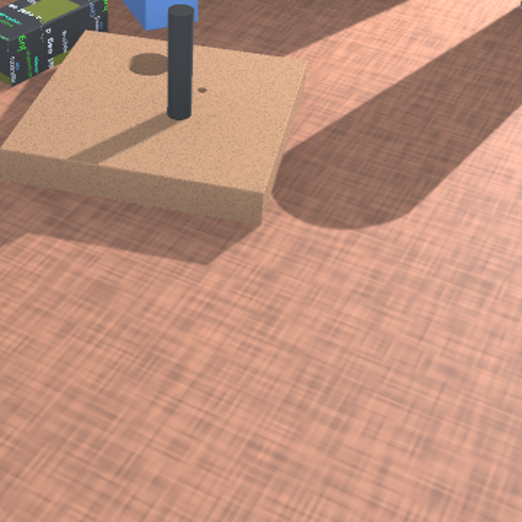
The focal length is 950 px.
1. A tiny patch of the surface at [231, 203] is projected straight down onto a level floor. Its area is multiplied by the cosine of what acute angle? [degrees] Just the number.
90
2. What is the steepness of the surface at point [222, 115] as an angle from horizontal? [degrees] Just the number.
0
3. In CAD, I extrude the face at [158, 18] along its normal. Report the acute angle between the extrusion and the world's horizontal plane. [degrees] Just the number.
0
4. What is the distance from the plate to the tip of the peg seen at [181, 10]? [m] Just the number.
0.06
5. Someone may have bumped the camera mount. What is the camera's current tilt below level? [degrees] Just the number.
41
